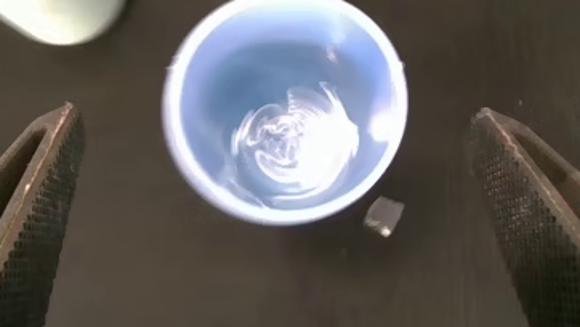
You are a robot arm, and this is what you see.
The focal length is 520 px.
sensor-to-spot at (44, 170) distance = 9.3 cm
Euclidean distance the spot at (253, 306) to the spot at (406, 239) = 8.2 cm
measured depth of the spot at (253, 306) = 26.0 cm
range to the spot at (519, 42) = 27.7 cm
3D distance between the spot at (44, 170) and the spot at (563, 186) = 9.8 cm
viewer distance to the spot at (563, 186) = 10.3 cm
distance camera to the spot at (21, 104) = 28.3 cm
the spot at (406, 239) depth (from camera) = 26.2 cm
